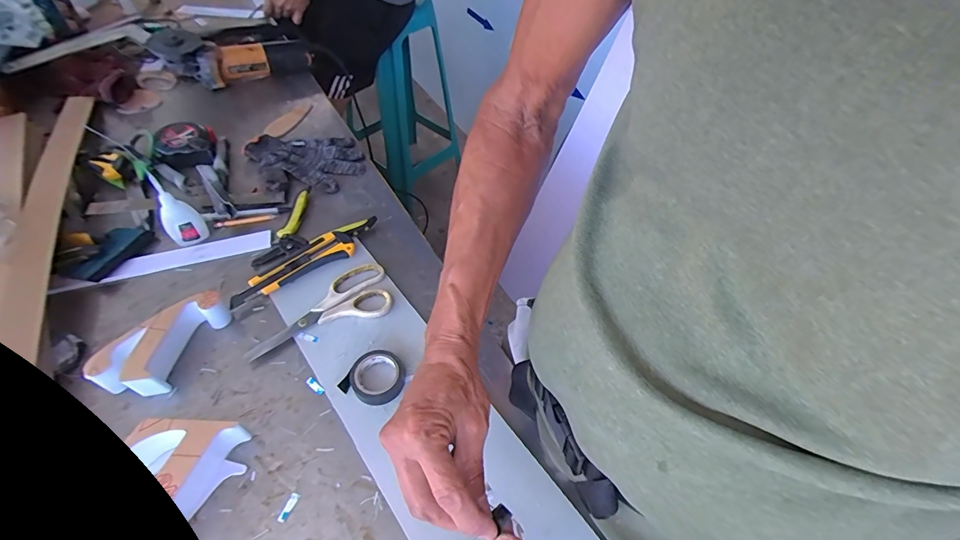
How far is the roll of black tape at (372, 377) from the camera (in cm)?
47.4
